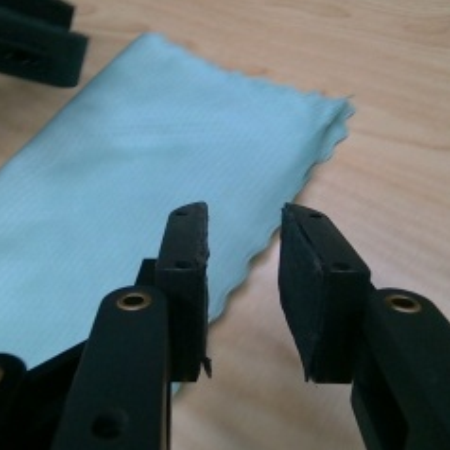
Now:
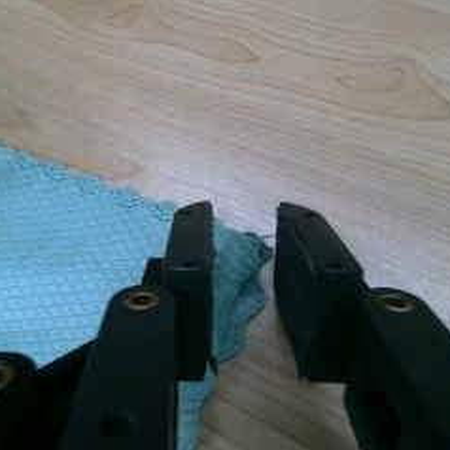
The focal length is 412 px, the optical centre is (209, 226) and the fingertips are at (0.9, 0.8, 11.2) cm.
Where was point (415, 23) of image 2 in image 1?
out of view
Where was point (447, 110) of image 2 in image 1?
out of view
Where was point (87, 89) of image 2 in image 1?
[233, 30]
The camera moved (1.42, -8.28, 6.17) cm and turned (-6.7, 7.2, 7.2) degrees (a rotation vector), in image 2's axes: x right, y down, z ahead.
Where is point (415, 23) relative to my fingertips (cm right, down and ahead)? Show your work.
Match in image 1: out of view, so can't triangulate
Estimated depth ≈ 14.1 cm
Right of the camera = (x - centre x) · depth / focal length = (415 - 209) · 14.1 / 412 = 7.0 cm
Down from the camera = (y - centre y) · depth / focal length = (23 - 226) · 14.1 / 412 = -6.9 cm
From the fingertips = (right, down, depth) - fingertips = (7.0, -6.9, 14.1) - (0.9, 0.8, 11.2) = (6.1, -7.7, 2.9) cm
Would closing now pinch that exact spot? no
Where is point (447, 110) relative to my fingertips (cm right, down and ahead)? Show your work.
Match in image 1: out of view, so can't triangulate
Estimated depth ≈ 12.6 cm
Right of the camera = (x - centre x) · depth / focal length = (447 - 209) · 12.6 / 412 = 7.3 cm
Down from the camera = (y - centre y) · depth / focal length = (110 - 226) · 12.6 / 412 = -3.5 cm
From the fingertips = (right, down, depth) - fingertips = (7.3, -3.5, 12.6) - (0.9, 0.8, 11.2) = (6.4, -4.3, 1.4) cm
Would closing now pinch that exact spot? no
